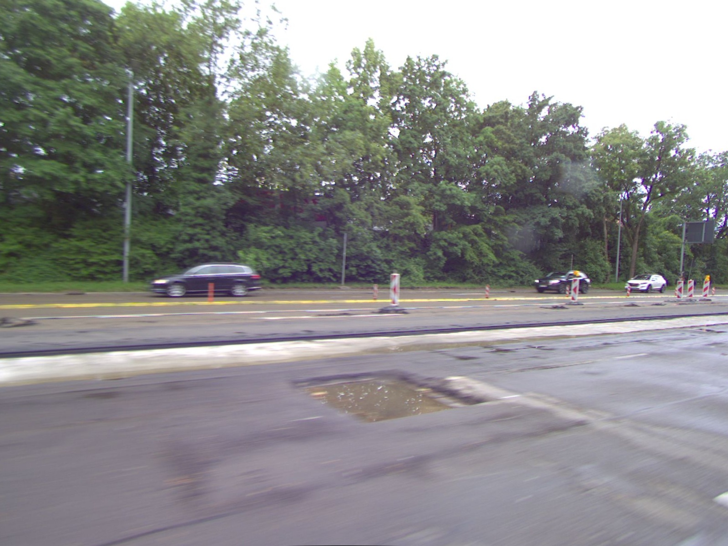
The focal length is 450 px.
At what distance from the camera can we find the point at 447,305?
55.2ft

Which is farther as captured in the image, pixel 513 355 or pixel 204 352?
pixel 513 355

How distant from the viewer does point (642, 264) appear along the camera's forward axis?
1950 inches

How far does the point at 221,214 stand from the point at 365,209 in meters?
8.94

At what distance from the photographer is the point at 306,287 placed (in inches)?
964

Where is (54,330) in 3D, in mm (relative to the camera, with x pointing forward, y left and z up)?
(8465, 6012, -1075)

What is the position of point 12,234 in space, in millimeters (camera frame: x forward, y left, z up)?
(19085, 15430, 1634)

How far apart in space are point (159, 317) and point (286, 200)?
1837cm

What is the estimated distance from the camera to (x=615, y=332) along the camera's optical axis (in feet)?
39.9

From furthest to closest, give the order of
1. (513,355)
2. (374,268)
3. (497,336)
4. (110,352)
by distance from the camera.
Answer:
(374,268) → (497,336) → (513,355) → (110,352)

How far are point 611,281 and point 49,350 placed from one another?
4685cm

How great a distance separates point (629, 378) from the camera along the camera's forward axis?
680cm

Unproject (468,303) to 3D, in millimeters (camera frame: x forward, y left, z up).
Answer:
(18605, -4288, -1194)

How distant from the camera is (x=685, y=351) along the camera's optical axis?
9.47 metres

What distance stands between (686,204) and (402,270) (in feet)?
163

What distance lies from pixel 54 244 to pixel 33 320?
13383mm

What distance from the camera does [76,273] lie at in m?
20.4

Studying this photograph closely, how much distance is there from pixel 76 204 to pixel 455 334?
24897 mm

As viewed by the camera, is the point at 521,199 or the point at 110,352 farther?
the point at 521,199

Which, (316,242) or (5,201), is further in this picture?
(316,242)

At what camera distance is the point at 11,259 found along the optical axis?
18851mm

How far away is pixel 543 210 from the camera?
37398 mm

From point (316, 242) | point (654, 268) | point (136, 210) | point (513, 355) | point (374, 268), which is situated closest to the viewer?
point (513, 355)
